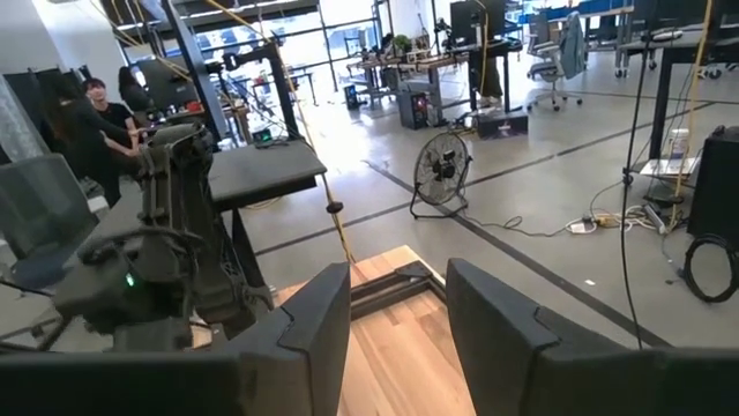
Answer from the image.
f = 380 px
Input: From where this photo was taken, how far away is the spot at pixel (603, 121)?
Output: 4.06 m
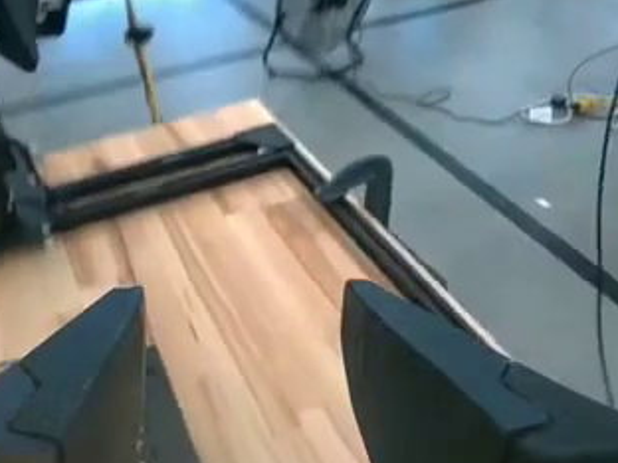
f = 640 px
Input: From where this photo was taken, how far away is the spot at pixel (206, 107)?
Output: 2.65 m
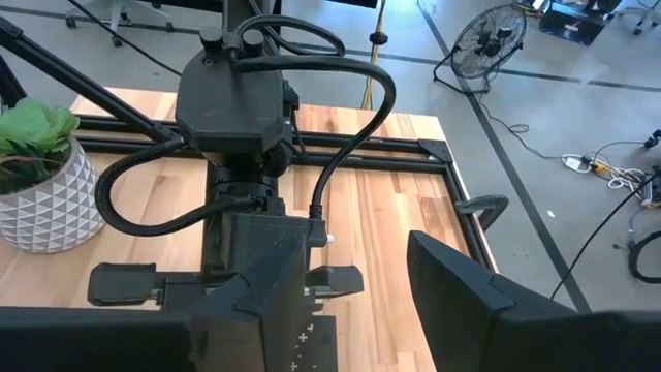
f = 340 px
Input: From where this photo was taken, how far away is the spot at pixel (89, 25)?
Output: 2.37 m
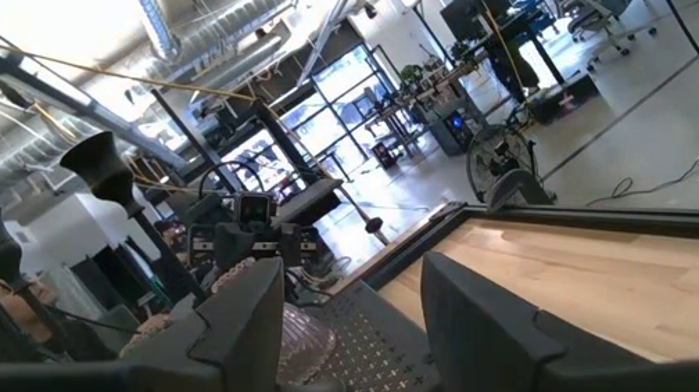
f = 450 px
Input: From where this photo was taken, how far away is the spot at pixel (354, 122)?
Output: 5.68 m
